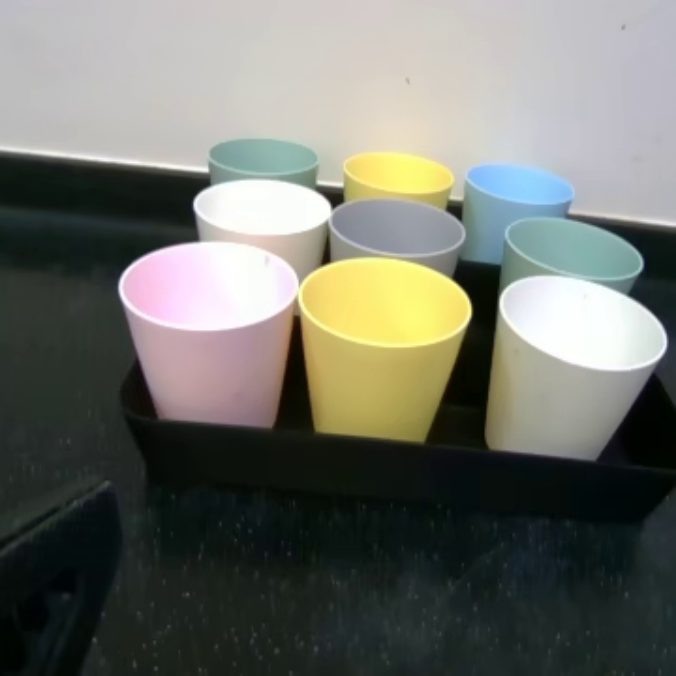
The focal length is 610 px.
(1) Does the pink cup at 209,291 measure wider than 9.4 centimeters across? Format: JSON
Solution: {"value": false}
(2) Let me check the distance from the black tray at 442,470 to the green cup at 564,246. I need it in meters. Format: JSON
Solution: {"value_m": 0.169}
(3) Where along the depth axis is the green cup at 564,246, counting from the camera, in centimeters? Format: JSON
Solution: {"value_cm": 36.4}
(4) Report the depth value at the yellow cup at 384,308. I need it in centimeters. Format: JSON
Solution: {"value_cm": 29.3}
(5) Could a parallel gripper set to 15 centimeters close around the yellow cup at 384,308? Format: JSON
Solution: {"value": true}
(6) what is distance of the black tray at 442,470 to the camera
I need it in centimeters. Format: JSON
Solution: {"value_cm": 27.0}
